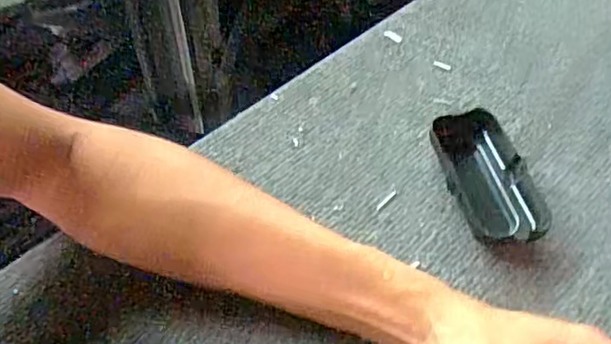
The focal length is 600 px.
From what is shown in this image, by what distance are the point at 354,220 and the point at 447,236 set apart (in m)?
0.064

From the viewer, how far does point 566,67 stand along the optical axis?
51.0 cm

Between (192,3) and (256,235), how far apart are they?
2.515 ft

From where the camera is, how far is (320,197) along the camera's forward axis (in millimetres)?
432

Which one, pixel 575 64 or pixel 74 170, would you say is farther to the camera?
pixel 575 64

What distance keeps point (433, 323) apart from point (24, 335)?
0.813ft

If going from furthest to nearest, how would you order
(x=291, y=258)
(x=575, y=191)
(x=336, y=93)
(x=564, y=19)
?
1. (x=564, y=19)
2. (x=336, y=93)
3. (x=575, y=191)
4. (x=291, y=258)

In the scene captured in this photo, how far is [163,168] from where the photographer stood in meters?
0.364

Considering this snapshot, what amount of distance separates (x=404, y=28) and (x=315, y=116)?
133 millimetres

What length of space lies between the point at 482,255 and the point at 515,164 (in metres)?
0.071

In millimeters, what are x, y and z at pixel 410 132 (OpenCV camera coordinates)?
(82, -31, 468)

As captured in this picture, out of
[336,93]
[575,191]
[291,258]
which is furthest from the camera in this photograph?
[336,93]

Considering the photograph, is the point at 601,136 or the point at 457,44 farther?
the point at 457,44

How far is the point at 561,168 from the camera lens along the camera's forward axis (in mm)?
448

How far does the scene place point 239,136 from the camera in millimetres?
466

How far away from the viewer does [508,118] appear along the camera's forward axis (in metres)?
0.475

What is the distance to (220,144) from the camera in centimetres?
46.1

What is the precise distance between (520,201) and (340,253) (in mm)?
153

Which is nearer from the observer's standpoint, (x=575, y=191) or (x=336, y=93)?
(x=575, y=191)

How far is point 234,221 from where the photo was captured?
34.8 centimetres

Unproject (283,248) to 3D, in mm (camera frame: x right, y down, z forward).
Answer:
(-13, 44, 344)

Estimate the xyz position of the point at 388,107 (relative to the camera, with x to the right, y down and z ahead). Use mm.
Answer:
(67, -52, 485)

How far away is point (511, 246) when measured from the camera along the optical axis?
0.401 m
